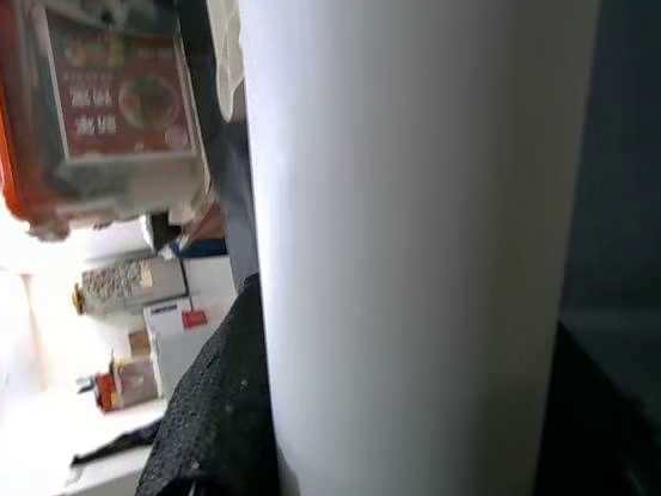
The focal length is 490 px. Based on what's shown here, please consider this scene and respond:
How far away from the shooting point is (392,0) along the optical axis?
0.162 ft

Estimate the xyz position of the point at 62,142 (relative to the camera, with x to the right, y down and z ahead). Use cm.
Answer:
(-42.0, -16.5, 75.7)

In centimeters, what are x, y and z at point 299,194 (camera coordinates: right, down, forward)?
(-0.4, -0.6, 5.6)

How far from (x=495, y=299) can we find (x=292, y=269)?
24 millimetres

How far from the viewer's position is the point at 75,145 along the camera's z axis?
0.762 metres

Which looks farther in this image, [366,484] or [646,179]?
[646,179]

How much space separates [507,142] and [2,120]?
861mm

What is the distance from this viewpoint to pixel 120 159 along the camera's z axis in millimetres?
787

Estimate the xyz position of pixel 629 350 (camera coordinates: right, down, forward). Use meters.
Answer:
(0.109, 0.038, 0.175)

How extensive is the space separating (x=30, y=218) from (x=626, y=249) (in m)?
0.846

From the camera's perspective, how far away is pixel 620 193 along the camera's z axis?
0.165 m

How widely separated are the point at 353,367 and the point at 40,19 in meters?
0.931

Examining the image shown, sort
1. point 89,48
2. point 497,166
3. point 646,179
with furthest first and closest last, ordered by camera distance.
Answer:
point 89,48
point 646,179
point 497,166

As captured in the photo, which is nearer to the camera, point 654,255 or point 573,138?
point 573,138

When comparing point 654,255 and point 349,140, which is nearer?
point 349,140

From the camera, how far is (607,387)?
0.068m

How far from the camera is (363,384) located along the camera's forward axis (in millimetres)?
55

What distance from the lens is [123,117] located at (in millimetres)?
791

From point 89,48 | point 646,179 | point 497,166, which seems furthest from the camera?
point 89,48

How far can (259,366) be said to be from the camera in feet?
0.216

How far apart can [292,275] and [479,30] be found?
33mm

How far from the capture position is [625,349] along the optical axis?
0.177 metres
